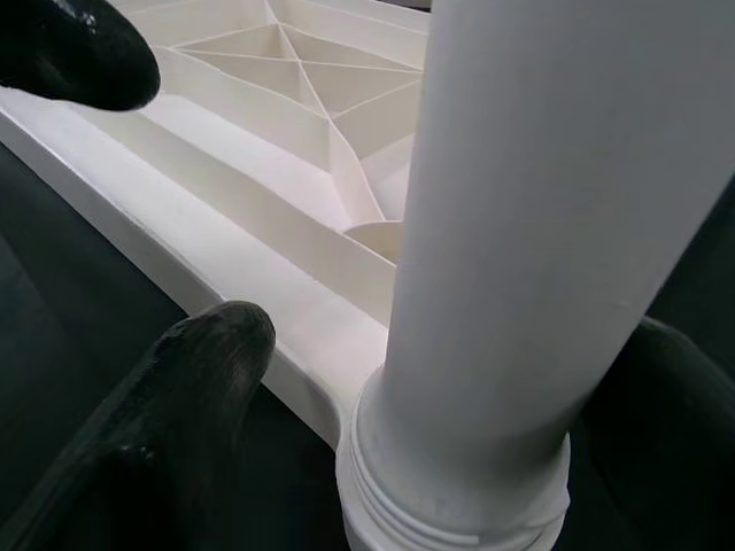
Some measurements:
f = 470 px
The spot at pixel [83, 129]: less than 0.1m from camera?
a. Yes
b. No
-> b
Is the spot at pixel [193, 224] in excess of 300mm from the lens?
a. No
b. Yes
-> a
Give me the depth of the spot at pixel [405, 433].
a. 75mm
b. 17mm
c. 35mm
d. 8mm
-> a
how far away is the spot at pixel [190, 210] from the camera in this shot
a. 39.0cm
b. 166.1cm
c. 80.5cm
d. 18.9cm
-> d
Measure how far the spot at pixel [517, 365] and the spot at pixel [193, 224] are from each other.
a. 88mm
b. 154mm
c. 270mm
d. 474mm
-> b
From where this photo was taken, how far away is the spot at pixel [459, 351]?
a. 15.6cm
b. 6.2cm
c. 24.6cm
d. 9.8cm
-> b
